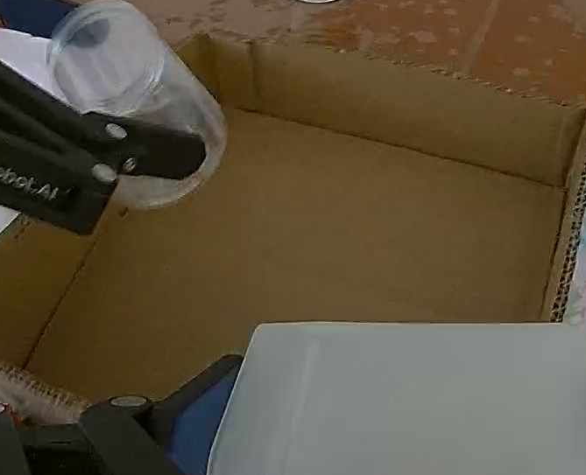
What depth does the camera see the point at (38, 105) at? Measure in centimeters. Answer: 17.5 centimeters
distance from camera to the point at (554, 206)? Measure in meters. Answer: 0.360 meters
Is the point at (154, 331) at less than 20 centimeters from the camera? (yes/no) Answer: no
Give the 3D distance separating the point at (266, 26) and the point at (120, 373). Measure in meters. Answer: 0.325 meters
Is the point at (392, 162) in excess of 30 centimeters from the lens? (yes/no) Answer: yes
